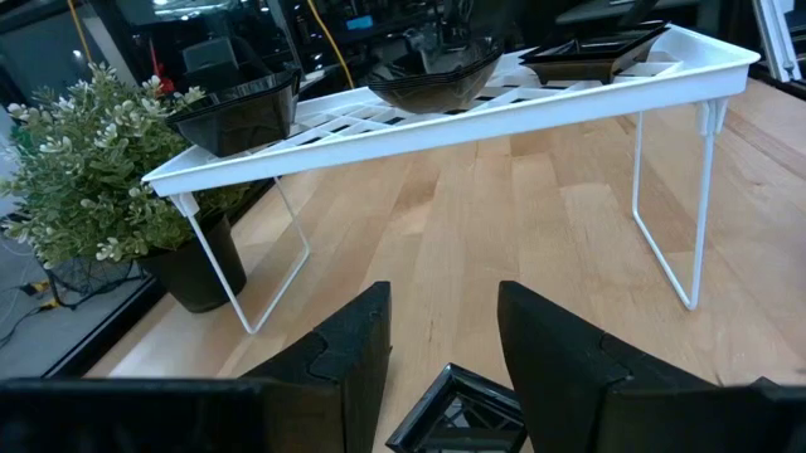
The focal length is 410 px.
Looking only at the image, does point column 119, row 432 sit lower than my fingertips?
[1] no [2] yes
2
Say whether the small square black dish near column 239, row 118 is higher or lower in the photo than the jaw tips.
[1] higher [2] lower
1
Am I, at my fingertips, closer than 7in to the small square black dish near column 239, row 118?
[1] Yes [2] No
2
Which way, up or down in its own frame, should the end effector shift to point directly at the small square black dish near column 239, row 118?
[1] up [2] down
1
